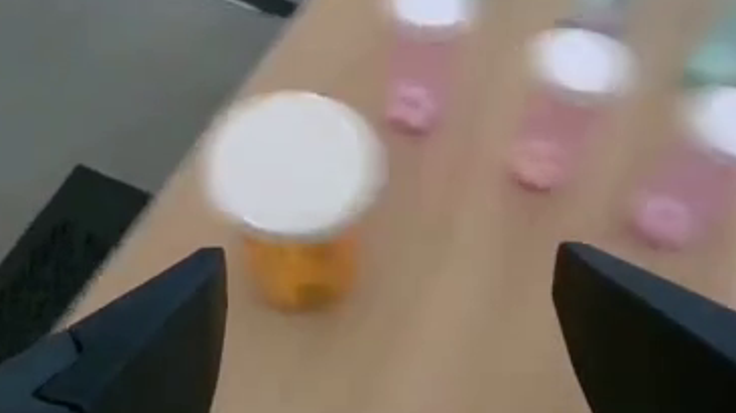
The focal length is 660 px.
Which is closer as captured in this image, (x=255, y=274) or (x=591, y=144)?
(x=255, y=274)

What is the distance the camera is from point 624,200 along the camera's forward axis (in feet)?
0.808

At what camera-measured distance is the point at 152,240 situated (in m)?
0.228

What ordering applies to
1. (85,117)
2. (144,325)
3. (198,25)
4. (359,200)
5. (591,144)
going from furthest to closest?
(198,25) → (85,117) → (591,144) → (359,200) → (144,325)

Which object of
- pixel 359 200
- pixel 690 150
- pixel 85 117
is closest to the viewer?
pixel 359 200

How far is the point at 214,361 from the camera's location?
9.7cm

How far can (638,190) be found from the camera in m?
0.249

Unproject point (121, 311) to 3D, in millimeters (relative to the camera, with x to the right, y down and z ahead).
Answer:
(-30, 13, 79)

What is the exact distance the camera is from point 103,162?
1355mm

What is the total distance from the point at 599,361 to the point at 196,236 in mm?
164

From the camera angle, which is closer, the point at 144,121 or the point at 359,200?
the point at 359,200

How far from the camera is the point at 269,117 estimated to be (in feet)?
0.581

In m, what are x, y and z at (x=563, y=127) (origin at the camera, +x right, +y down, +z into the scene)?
(0.063, -0.026, 0.213)

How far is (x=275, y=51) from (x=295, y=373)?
137mm

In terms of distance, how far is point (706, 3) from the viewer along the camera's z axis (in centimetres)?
30.0

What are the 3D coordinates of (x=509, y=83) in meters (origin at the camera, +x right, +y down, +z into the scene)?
(0.058, -0.051, 0.272)

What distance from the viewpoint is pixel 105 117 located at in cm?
141.3

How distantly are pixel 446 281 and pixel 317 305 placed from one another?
1.76 inches

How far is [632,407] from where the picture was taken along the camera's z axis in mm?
87

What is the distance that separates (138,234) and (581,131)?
0.156m

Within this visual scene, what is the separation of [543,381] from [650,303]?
137mm

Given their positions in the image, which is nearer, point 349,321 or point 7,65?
point 349,321

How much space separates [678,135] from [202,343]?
0.230 m
